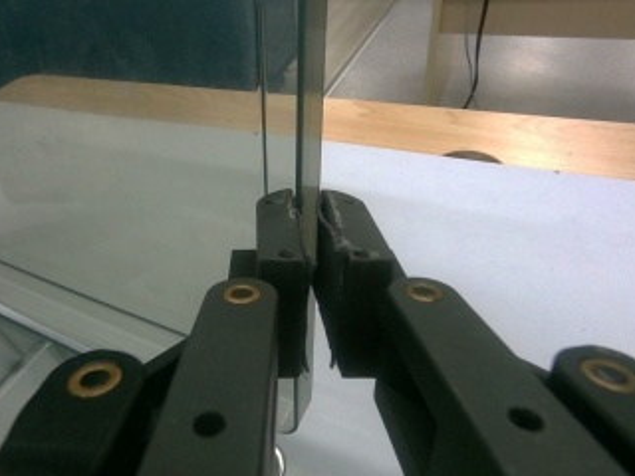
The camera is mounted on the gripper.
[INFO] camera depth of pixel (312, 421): 6.7 inches
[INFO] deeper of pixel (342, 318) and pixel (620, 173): pixel (620, 173)
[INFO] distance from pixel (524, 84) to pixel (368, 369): 78.0 inches
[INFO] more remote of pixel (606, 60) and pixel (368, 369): pixel (606, 60)
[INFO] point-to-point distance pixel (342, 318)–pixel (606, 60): 87.9 inches
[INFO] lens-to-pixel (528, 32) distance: 50.0 inches
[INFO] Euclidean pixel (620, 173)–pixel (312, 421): 10.3 inches
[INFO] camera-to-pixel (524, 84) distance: 70.1 inches
